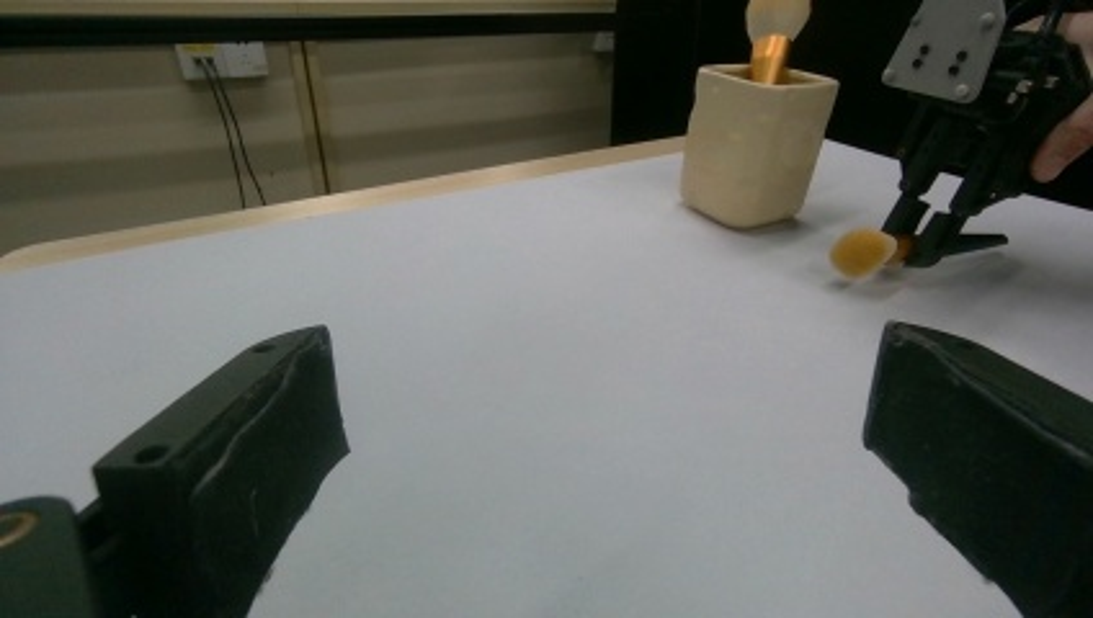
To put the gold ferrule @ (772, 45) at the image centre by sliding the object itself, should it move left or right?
Left
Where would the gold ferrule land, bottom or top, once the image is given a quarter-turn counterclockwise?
Top
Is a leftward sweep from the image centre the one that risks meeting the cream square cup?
No
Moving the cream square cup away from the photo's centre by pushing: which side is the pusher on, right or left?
Left
